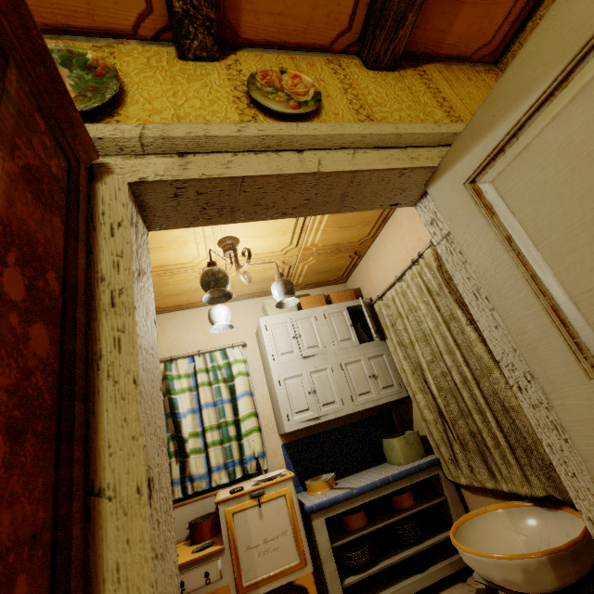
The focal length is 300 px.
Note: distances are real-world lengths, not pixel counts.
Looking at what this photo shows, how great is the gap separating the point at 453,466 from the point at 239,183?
9.05 feet

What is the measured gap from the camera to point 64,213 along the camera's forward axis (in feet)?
2.04

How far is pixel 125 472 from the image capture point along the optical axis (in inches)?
21.6

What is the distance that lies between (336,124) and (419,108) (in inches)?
22.4

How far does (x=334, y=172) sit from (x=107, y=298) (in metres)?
0.79

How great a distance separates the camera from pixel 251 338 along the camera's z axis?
344 centimetres

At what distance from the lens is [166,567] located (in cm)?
58

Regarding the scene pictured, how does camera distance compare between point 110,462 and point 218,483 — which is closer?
point 110,462

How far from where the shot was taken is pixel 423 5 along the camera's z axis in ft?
4.43

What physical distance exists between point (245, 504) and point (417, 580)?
1400mm

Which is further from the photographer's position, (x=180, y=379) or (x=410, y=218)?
(x=180, y=379)

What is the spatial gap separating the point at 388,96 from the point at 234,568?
9.80 feet

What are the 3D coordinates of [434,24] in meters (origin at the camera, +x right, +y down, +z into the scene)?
(0.67, -1.32, 1.44)

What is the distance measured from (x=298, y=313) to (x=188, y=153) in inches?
92.5

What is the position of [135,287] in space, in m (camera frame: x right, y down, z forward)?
(-0.39, -0.02, 0.72)

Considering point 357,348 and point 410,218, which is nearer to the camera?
point 410,218

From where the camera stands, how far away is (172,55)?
119cm

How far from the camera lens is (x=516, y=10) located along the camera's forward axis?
1.48m

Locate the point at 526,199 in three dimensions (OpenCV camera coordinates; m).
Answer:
(0.66, -0.28, 0.85)

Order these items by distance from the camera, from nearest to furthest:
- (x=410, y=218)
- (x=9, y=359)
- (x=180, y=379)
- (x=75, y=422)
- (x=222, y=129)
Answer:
(x=9, y=359) < (x=75, y=422) < (x=222, y=129) < (x=410, y=218) < (x=180, y=379)

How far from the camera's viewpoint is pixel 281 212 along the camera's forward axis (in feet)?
3.71

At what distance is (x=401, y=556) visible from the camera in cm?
230

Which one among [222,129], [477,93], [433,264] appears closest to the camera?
[222,129]
